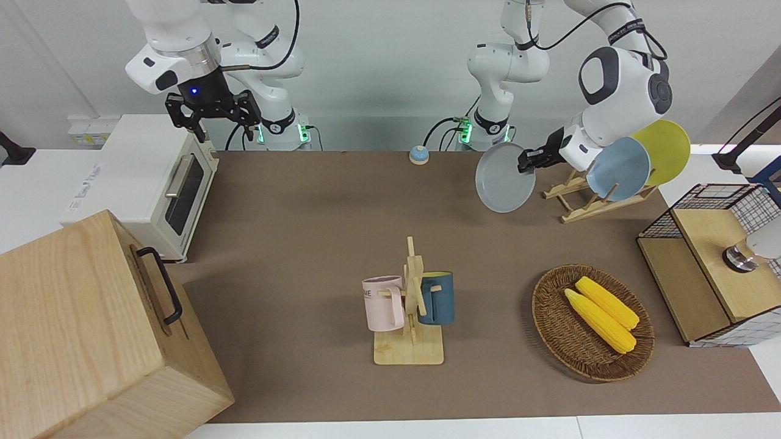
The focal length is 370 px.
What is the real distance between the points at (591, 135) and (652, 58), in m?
0.197
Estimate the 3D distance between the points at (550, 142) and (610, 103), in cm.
15.4
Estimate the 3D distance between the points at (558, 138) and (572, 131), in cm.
4.9
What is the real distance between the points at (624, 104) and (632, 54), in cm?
11.6
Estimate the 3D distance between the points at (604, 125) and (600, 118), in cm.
1.6
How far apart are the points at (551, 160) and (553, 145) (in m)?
0.067
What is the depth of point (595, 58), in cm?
71.7
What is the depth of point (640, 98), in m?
0.653
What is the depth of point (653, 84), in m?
0.645
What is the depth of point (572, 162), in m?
0.758
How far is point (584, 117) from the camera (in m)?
0.747
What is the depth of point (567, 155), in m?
0.753
